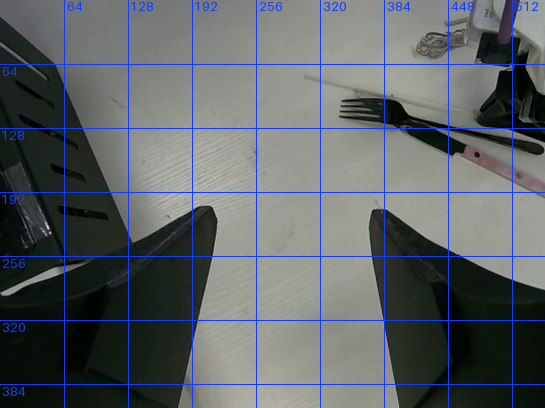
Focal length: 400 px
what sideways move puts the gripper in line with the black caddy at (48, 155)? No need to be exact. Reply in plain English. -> Roughly 16 centimetres to the left for the black caddy at (48, 155).
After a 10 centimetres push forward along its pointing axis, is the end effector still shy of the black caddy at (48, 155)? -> Nope.
